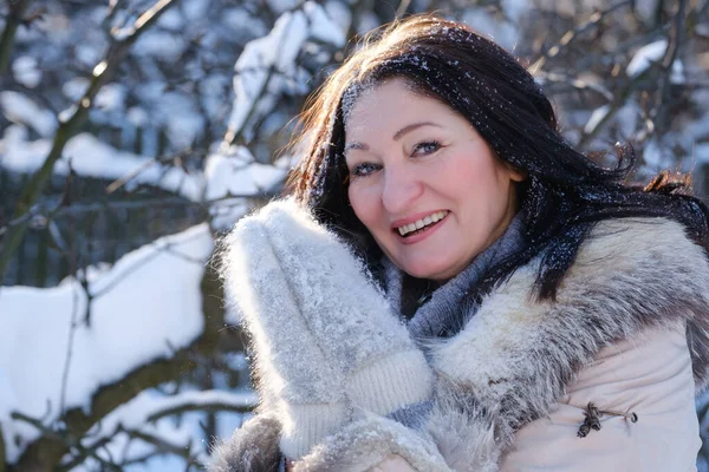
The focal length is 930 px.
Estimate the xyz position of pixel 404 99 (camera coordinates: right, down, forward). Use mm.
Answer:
(104, -281, 1920)

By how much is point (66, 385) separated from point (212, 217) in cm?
77

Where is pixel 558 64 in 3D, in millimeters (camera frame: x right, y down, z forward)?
(1250, -1055, 5711)

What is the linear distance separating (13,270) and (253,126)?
2858mm

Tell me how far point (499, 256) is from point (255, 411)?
2.28 feet

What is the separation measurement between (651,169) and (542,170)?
1714 millimetres

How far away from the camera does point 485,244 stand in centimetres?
197

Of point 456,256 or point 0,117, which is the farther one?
point 0,117

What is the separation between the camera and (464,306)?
1.88 m

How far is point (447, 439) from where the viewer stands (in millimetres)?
1587

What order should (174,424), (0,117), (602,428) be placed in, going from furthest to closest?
(0,117)
(174,424)
(602,428)

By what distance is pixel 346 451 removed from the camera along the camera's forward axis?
1.57 m

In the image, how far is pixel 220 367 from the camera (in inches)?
135

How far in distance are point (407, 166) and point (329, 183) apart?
33 cm

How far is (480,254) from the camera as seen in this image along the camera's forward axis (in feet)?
6.45

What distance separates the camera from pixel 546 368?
1.60 m

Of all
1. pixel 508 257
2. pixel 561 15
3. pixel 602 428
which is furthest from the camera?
pixel 561 15

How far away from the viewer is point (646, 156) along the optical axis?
3730 millimetres

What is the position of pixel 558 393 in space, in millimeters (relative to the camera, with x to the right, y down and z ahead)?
(349, 270, 1592)

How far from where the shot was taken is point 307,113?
7.70 feet

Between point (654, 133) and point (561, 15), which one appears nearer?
point (654, 133)

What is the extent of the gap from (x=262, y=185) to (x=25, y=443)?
1226 mm
